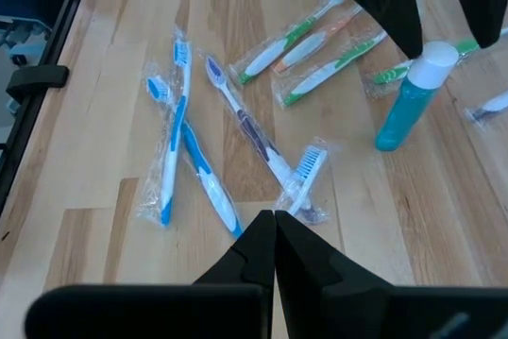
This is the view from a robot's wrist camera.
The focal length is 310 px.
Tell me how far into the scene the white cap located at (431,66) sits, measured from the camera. 18.4 cm
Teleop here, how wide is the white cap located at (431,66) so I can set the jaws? 2.0 cm
